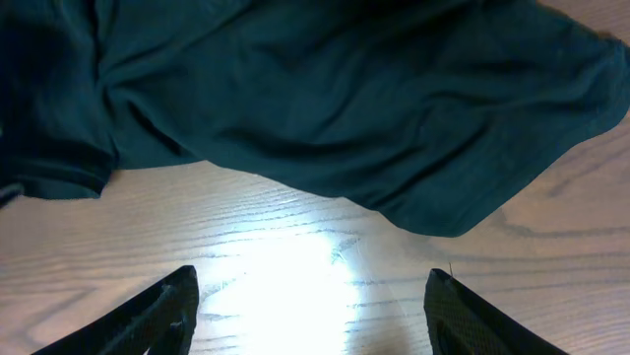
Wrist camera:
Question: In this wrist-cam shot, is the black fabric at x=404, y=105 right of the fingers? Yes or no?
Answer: Yes.

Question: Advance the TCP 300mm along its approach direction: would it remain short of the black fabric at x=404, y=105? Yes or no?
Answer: No.

